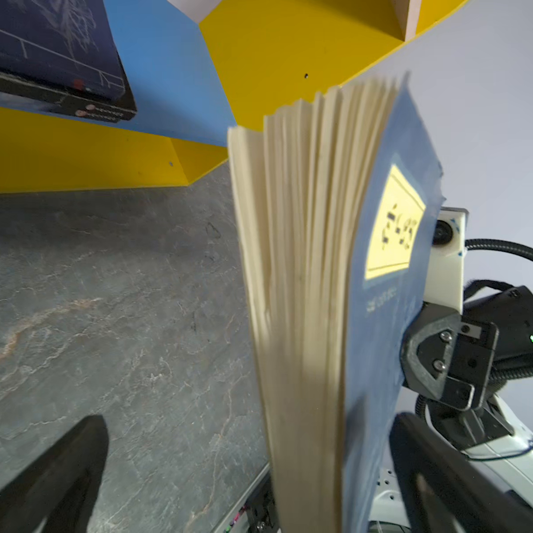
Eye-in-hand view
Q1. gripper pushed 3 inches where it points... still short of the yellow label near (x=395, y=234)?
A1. No

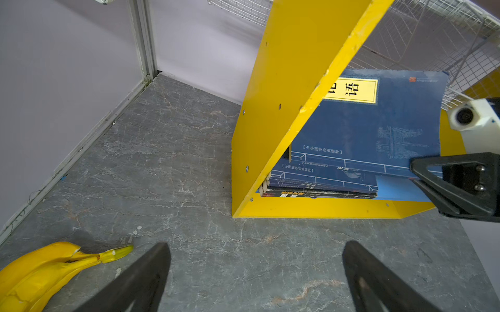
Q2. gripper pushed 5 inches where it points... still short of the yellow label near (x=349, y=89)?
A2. Yes

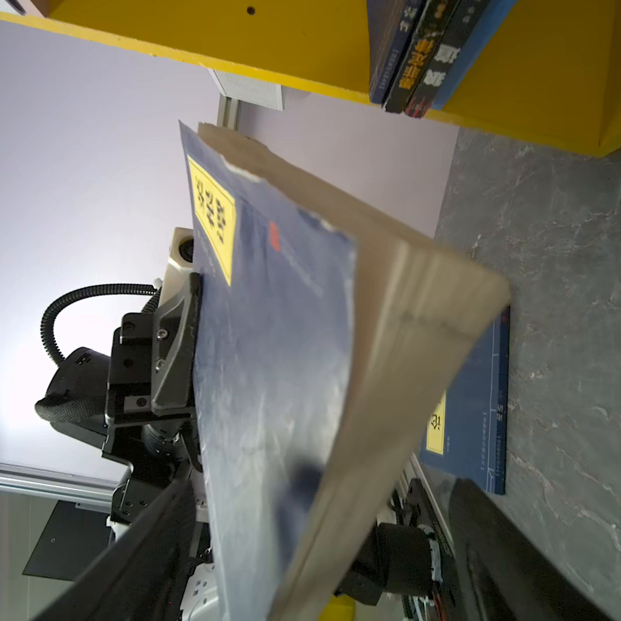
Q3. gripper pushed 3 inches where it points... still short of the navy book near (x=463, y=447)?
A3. Yes

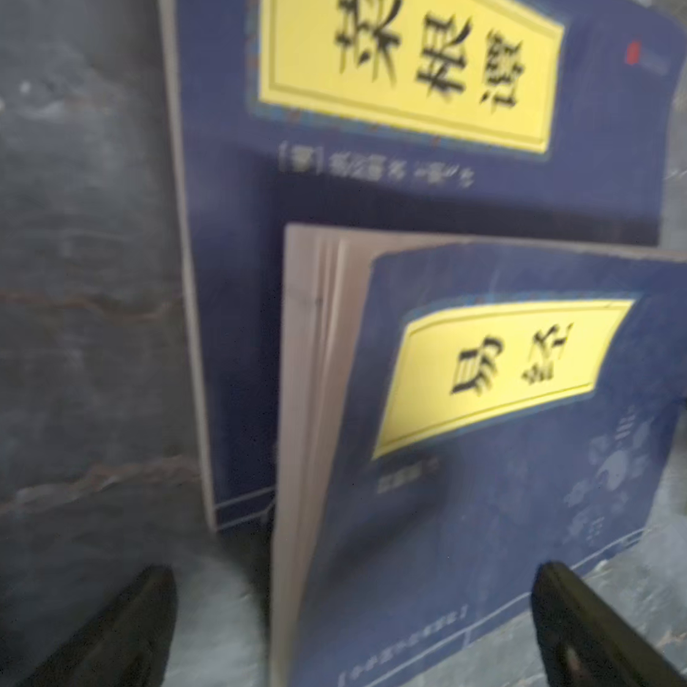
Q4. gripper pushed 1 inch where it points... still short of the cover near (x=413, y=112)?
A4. Yes

